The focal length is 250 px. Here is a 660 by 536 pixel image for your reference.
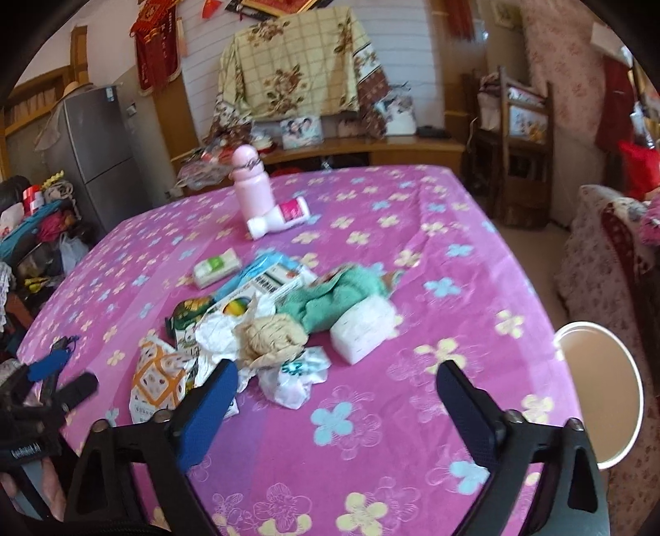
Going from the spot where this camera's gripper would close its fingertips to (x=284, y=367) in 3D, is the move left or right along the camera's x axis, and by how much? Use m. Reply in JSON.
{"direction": "left", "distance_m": 0.041}

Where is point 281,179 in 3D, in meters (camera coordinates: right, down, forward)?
(-0.164, -0.365, 0.746)

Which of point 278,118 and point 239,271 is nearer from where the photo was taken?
point 239,271

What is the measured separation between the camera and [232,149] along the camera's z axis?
4.297 feet

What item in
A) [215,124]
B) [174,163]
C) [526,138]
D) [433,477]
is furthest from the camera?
[174,163]

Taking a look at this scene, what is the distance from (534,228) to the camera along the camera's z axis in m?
1.110

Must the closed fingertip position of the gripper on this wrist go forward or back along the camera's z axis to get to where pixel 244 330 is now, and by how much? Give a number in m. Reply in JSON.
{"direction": "forward", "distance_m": 0.073}

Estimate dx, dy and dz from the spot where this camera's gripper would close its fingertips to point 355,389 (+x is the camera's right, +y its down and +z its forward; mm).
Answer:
(20, 49, 87)

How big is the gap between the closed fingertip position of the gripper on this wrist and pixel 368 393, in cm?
10.2

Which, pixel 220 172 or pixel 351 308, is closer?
pixel 351 308

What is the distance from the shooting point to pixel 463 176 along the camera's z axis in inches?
57.22

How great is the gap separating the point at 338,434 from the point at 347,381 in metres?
0.051

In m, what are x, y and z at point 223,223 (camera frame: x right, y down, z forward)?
(-0.258, -0.164, 0.547)

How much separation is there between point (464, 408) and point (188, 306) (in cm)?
32.0

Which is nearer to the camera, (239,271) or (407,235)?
(239,271)

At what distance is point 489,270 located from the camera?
0.302 m

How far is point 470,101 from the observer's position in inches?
43.07

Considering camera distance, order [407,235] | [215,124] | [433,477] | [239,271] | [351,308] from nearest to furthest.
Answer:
1. [433,477]
2. [351,308]
3. [239,271]
4. [407,235]
5. [215,124]

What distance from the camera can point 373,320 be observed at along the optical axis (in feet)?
0.731

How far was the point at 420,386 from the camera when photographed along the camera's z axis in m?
0.207

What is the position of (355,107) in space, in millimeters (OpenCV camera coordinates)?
(124, -1018, 1123)

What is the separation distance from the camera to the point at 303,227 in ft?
1.503

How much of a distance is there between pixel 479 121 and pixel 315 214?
1.453m

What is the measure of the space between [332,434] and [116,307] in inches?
19.01

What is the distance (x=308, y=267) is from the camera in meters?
0.361

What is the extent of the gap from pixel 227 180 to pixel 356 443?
1577mm

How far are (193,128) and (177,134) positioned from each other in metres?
0.159
